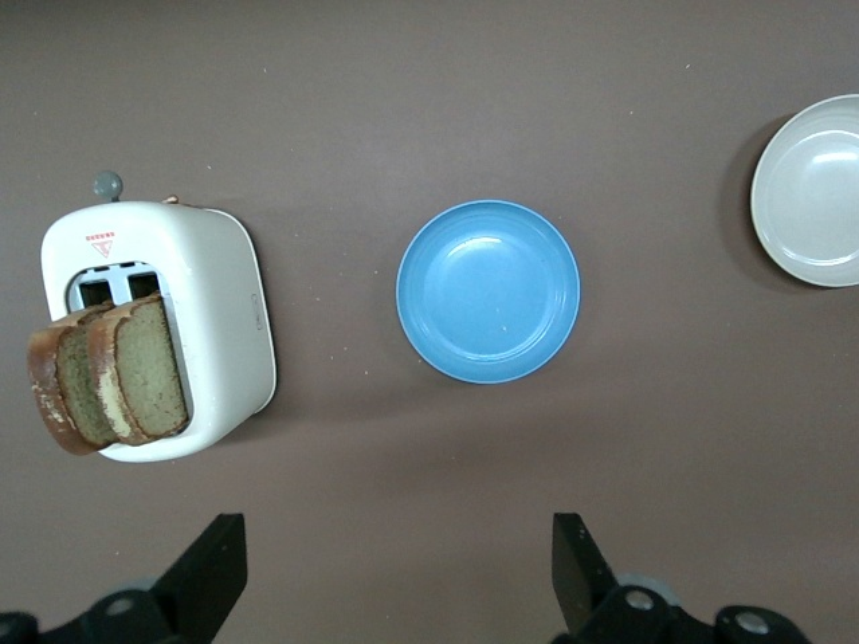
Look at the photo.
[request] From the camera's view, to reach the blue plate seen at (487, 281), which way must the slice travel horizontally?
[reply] right
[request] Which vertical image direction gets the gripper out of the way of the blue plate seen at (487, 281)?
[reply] down
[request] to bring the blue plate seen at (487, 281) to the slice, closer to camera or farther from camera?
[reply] closer
